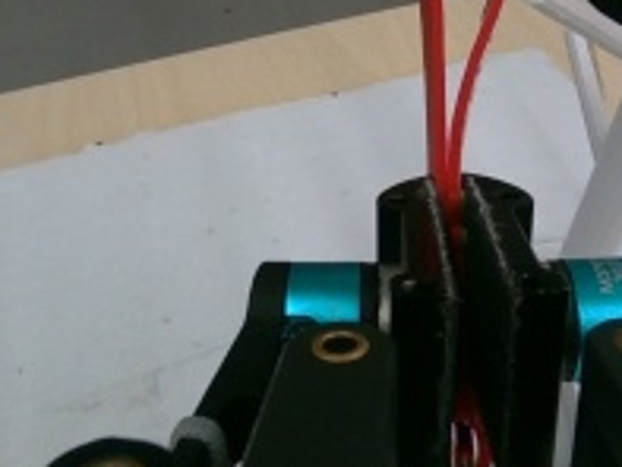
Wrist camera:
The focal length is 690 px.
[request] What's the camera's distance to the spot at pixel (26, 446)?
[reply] 26.7 cm
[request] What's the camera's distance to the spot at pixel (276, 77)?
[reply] 42.1 cm
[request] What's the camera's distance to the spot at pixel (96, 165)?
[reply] 35.6 cm
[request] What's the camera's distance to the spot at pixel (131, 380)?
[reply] 28.2 cm
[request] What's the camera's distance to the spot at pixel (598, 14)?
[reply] 16.3 cm
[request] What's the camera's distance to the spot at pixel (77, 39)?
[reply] 149.2 cm
